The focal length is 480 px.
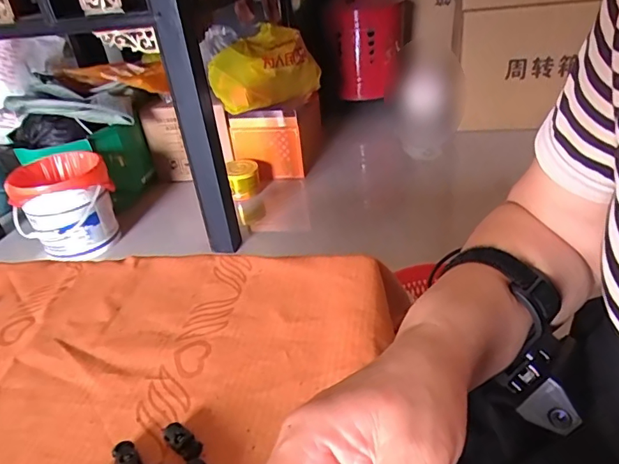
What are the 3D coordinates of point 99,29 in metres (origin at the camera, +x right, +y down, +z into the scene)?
(-0.483, -0.466, 1.099)

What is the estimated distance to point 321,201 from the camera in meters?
1.89

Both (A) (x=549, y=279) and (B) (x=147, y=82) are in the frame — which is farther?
(B) (x=147, y=82)

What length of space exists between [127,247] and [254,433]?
1398 millimetres

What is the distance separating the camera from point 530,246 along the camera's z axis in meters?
0.30

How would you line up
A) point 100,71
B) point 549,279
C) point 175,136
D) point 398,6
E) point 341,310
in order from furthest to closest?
point 398,6 → point 175,136 → point 100,71 → point 341,310 → point 549,279

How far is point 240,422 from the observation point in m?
0.32

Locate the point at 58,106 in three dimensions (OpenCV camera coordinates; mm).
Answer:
(-797, -400, 1517)

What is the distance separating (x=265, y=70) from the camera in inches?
65.14

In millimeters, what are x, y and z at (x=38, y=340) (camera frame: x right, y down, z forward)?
(-230, 92, 406)

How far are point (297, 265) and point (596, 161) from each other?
272 mm

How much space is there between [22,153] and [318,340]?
4.738ft

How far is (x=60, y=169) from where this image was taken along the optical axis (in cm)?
147.8

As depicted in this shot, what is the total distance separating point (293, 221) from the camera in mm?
1810

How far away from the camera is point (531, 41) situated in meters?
1.84

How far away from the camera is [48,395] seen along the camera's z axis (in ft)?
1.17

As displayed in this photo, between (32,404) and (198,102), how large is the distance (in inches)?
51.44

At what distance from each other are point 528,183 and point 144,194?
5.365ft

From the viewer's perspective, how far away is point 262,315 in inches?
16.08

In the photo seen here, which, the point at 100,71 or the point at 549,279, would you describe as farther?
the point at 100,71

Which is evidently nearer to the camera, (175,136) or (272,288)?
(272,288)

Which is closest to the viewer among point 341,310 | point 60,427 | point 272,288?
point 60,427

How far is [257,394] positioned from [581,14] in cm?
205.4
